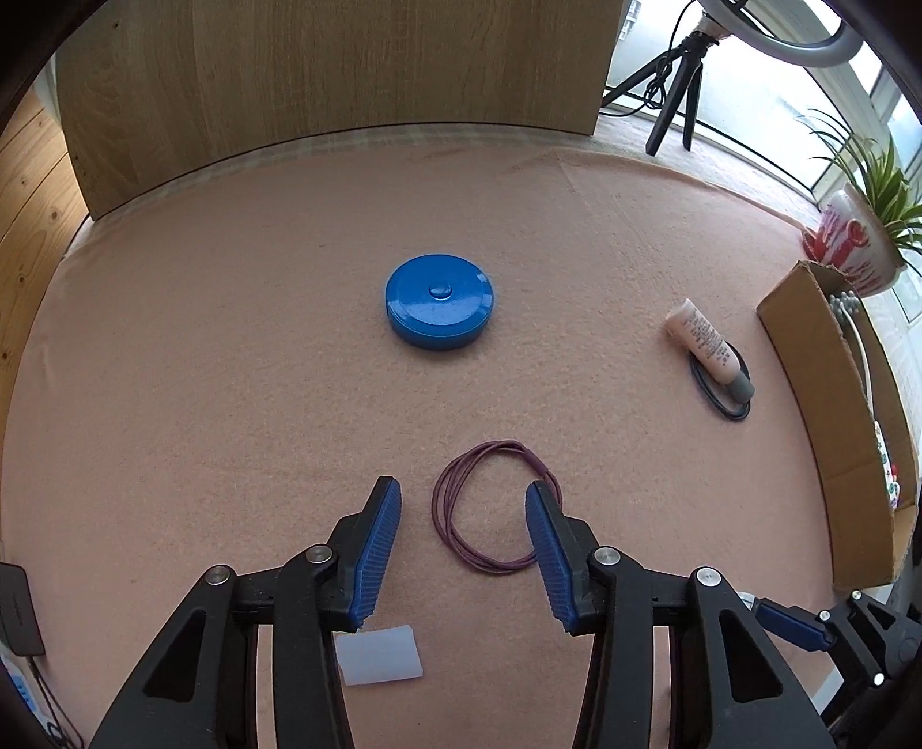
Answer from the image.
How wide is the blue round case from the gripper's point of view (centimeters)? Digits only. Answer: 4.9
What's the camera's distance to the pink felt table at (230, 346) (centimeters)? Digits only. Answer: 14.5
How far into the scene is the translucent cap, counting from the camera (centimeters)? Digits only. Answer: 9.5
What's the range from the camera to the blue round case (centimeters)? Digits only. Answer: 15.3
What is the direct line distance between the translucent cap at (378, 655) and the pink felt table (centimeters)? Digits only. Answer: 15.0
